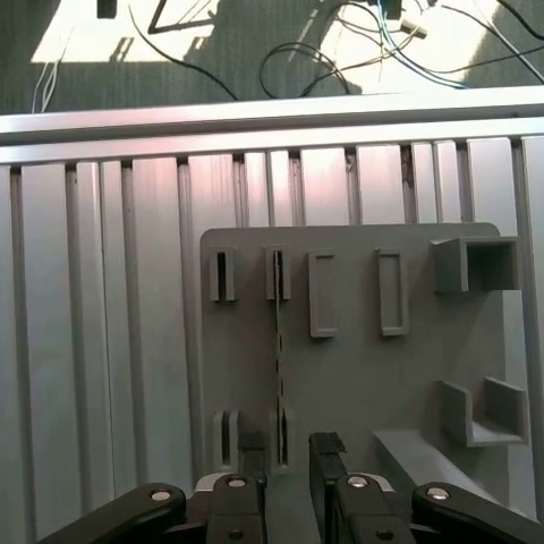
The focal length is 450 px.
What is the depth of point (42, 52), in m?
1.176
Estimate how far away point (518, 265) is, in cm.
26.9
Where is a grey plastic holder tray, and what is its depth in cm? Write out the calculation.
Location: (392, 306)
Edges: (193, 387), (503, 378)
Size in the image = √((503 − 193)² + (387 − 378)²) = 310 px
Physical size ≈ 21.3 cm
Distance from the camera = focal length × physical size / size in the image = 450 × 21.3 / 310 = 30.9 cm
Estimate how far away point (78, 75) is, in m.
1.171
